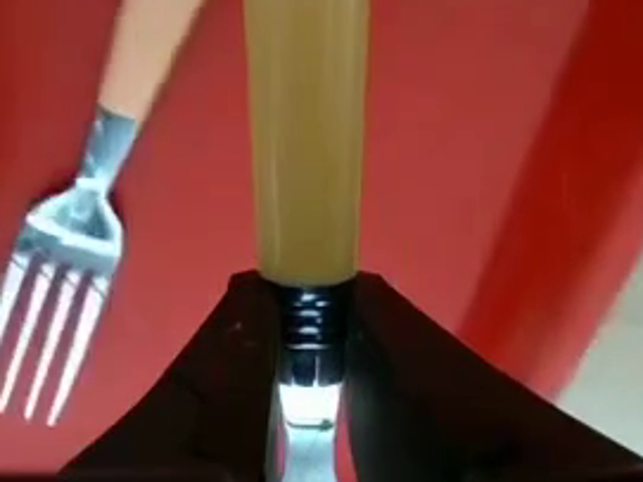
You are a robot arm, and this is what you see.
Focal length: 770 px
[INFO] depth to the spoon at (304, 3): 85mm
[INFO] the fork at (110, 157) distance from viewpoint: 174mm
[INFO] farther object (the spot at pixel (530, 74) | the spot at pixel (395, 371)): the spot at pixel (530, 74)
[INFO] the spot at pixel (236, 236) camera range: 193mm
